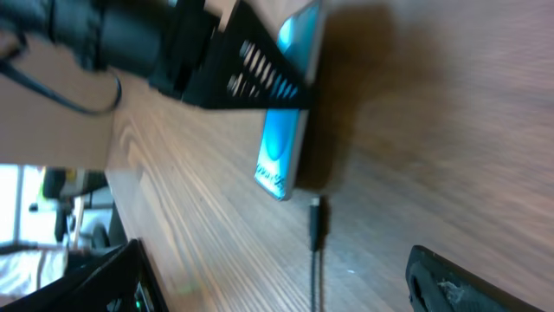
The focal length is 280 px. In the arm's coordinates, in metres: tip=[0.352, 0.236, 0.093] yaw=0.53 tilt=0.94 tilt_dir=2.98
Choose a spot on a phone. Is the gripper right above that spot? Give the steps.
Phone: at (284, 148)
Where the gripper would land: (403, 228)
Gap right in the image ≈ -0.071 m
Gap up in the image ≈ 0.052 m
Image right, in the arm's axes = (cos(yaw), sin(yaw)) = (cos(0.53), sin(0.53)) = (0.863, 0.506)
Image up, in the arm's axes = (-sin(yaw), cos(yaw)) = (-0.506, 0.863)
Move = gap right × image right + gap up × image up = -0.071 × (0.863, 0.506) + 0.052 × (-0.506, 0.863) = (-0.088, 0.009) m
Target = tip + move = (0.352, 0.236) + (-0.088, 0.009) = (0.264, 0.245) m
Distance to move = √((-0.088)² + 0.009²) = 0.088 m
Lined up (within 0.02 m)? 0.088 ≥ 0.02, so no
